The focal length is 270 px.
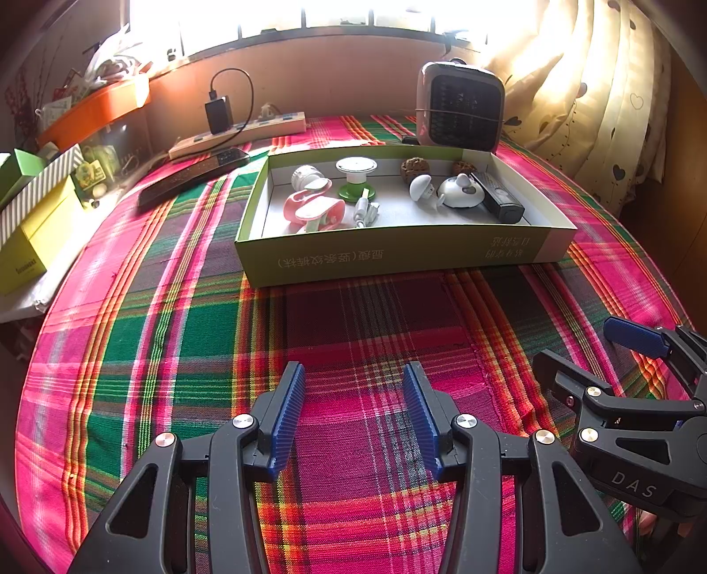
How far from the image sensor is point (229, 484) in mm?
50

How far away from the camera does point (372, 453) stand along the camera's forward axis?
103 mm

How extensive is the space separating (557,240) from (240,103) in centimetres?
62.0

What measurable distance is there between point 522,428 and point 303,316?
0.433 ft

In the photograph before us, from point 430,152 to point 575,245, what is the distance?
6.92 inches

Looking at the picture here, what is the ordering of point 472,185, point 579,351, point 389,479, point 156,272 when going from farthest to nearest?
1. point 472,185
2. point 156,272
3. point 579,351
4. point 389,479

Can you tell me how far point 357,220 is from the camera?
0.619 feet

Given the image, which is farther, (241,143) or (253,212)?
(241,143)

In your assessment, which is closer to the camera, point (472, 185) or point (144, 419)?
point (144, 419)

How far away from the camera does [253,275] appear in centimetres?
15.0

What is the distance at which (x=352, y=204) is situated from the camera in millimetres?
221

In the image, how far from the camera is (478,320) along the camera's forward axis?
0.146 metres

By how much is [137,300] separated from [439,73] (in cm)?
38.8

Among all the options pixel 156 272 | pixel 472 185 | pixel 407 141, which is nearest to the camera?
pixel 156 272

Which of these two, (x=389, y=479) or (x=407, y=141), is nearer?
(x=389, y=479)

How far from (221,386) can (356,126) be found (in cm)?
45.8

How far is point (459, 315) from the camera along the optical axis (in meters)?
0.149

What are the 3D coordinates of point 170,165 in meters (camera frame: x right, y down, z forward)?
(-0.325, -0.238, 0.360)

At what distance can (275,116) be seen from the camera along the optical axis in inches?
15.86

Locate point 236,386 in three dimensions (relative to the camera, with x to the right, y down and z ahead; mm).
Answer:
(-58, 43, 123)

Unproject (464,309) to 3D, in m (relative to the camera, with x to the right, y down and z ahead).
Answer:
(0.065, 0.006, 0.151)

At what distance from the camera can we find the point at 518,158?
354mm

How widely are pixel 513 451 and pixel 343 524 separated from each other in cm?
7.2
